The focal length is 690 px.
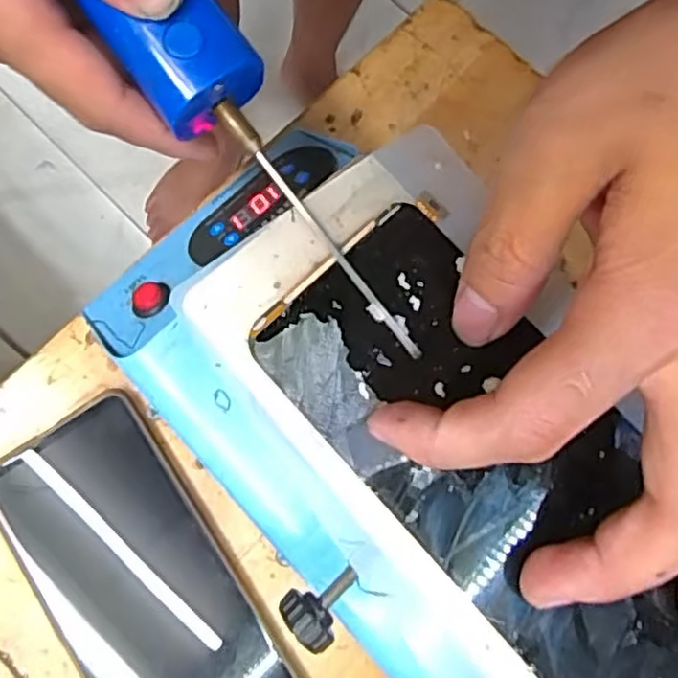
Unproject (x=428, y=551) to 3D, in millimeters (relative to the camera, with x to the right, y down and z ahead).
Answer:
(25, 59, 208)

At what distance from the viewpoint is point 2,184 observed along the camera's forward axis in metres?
1.02

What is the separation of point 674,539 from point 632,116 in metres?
0.10

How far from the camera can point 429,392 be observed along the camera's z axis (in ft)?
0.70

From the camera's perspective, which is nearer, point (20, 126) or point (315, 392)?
point (315, 392)

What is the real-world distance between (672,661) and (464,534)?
0.215 ft

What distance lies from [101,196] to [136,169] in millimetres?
70

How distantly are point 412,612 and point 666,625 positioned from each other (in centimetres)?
7.1

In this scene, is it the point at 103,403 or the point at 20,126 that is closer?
the point at 103,403

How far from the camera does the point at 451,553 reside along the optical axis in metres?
0.21

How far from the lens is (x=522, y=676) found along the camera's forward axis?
8.09 inches

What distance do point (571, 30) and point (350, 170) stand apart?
1.13 m

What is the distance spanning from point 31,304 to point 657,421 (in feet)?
3.21

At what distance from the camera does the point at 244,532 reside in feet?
1.09

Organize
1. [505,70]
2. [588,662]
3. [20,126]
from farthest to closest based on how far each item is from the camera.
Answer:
[20,126], [505,70], [588,662]

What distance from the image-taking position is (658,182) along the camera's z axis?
0.533 feet

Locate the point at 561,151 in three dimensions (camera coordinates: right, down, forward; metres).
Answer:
(0.054, -0.047, 0.170)

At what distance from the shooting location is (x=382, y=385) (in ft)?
0.70

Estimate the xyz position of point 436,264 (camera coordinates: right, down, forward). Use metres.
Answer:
(0.030, -0.024, 0.219)

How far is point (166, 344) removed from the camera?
261mm

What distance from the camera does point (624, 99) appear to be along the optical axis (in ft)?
0.54

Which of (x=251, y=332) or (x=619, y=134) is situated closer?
(x=619, y=134)

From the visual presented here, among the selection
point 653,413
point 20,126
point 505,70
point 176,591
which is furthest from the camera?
point 20,126
